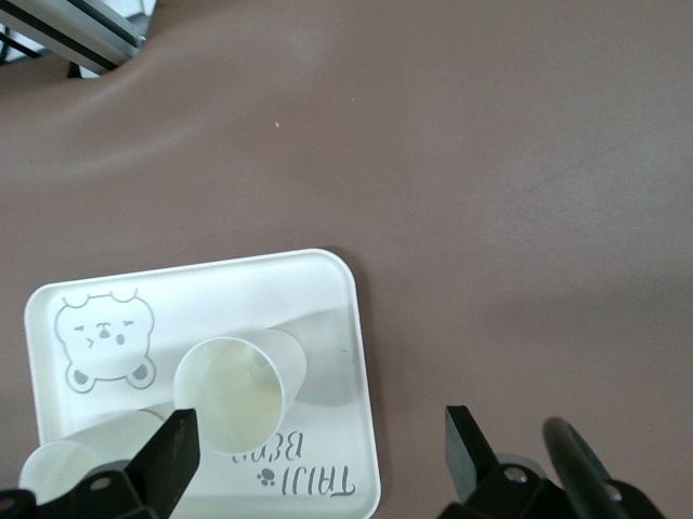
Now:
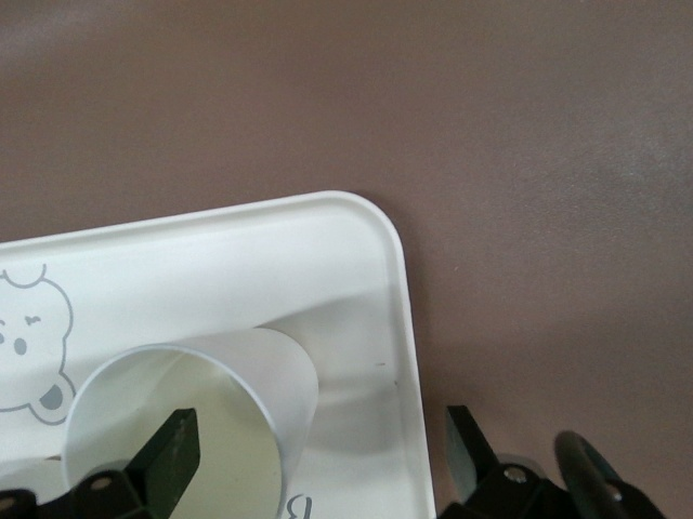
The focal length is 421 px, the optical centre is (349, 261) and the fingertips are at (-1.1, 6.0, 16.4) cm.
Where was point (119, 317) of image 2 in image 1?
[184, 321]
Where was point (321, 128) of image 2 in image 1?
[307, 208]
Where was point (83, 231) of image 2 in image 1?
[163, 269]
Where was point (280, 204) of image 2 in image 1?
[282, 256]
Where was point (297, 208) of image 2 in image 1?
[292, 257]
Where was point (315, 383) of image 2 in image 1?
[304, 363]
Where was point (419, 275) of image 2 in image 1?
[366, 296]
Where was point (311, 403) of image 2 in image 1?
[301, 373]
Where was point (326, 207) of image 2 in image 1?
[310, 257]
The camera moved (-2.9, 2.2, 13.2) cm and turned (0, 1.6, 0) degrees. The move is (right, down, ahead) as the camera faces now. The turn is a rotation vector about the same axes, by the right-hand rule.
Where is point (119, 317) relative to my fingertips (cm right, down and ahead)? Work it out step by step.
Same point in image 1: (184, 321)
Lens distortion: small
With the camera's turn undone = (184, 321) rotated by (0, -1.6, 0) degrees = (170, 322)
Disparity in x = 170 − 119 = 51 px
Pixels from centre = 170 − 349 = -179 px
Depth = (focal length × move right − pixels from centre × move ahead) ÷ disparity = (421 × (-2.9) − (-179) × 13.2) ÷ 51 = (-1220.9 − (-2362.8)) ÷ 51 = 1141.9 ÷ 51 = 22.4 cm
Right of the camera = (x − centre x) × depth ÷ focal length = (119 − 349) × 22.4 ÷ 421 = -12.2 cm
Down from the camera = (y − centre y) × depth ÷ focal length = (317 − 261) × 22.4 ÷ 421 = 3.0 cm
From the fingertips = (right, down, depth) − fingertips = (-12.2, 3.0, 22.4) − (-1.1, 6.0, 16.4) = (-11.1, -3.0, 6.0) cm
Between the fingers? no
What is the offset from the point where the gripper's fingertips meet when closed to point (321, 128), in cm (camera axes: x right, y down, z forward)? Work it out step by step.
Same point in image 1: (307, 208)
Lens distortion: small
With the camera's turn undone = (307, 208) rotated by (0, -1.6, 0) degrees = (295, 208)
Disparity in y = 208 − 128 = 80 px
Pixels from centre = 208 − 261 = -53 px
Depth = (focal length × move down − pixels from centre × move ahead) ÷ disparity = (421 × 2.2 − (-53) × 13.2) ÷ 80 = (926.2 − (-699.6)) ÷ 80 = 1625.8 ÷ 80 = 20.3 cm
Right of the camera = (x − centre x) × depth ÷ focal length = (321 − 349) × 20.3 ÷ 421 = -1.4 cm
Down from the camera = (y − centre y) × depth ÷ focal length = (128 − 261) × 20.3 ÷ 421 = -6.4 cm
From the fingertips = (right, down, depth) − fingertips = (-1.4, -6.4, 20.3) − (-1.1, 6.0, 16.4) = (-0.3, -12.4, 3.9) cm
Between the fingers? no
